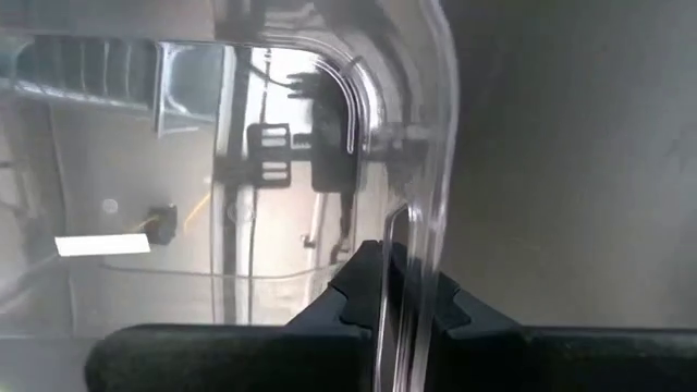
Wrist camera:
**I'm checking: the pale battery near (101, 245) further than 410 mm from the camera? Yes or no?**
No.

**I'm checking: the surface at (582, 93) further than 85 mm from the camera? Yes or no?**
Yes.

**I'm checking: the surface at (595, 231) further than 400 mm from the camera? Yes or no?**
No.

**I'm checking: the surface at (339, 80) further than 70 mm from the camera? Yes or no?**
Yes.

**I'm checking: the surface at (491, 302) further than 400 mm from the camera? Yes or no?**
No.

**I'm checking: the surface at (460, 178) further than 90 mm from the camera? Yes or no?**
Yes.

